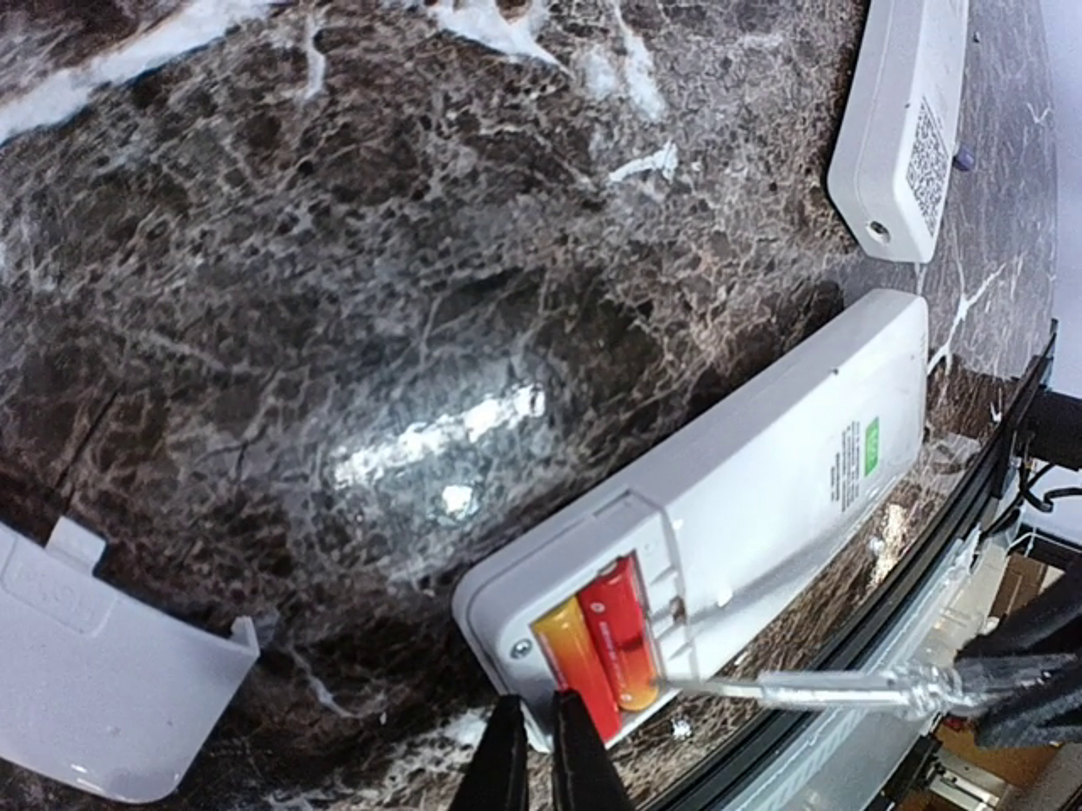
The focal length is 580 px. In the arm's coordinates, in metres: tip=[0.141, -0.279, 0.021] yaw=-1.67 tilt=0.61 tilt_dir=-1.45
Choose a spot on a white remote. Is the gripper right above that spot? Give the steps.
White remote: pixel (888, 178)
Where the gripper would land: (506, 680)
Offset right in the image ≈ 0.089 m
Offset up in the image ≈ 0.095 m
Image right, in the arm's axes = (cos(yaw), sin(yaw)) = (cos(-1.67), sin(-1.67)) = (-0.099, -0.995)
Image up, in the arm's axes = (-sin(yaw), cos(yaw)) = (0.995, -0.099)
Move = offset right · image right + offset up · image up = 0.089 · (-0.099, -0.995) + 0.095 · (0.995, -0.099) = (0.086, -0.098) m
Goal = tip + move = (0.141, -0.279) + (0.086, -0.098) = (0.227, -0.377) m
Distance to move = √(0.086² + (-0.098)²) = 0.130 m
Lined up (within 0.02 m)? 0.130 ≥ 0.02, so no
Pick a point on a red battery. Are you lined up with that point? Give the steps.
Red battery: pixel (611, 600)
Where the gripper would land: (506, 680)
Offset right in the image ≈ 0.011 m
Offset up in the image ≈ 0.023 m
Image right, in the arm's axes = (cos(yaw), sin(yaw)) = (cos(-1.67), sin(-1.67)) = (-0.099, -0.995)
Image up, in the arm's axes = (-sin(yaw), cos(yaw)) = (0.995, -0.099)
Move = offset right · image right + offset up · image up = 0.011 · (-0.099, -0.995) + 0.023 · (0.995, -0.099) = (0.022, -0.013) m
Goal = tip + move = (0.141, -0.279) + (0.022, -0.013) = (0.163, -0.292) m
Distance to move = √(0.022² + (-0.013)²) = 0.026 m
Lined up (within 0.02 m)? 0.026 ≥ 0.02, so no
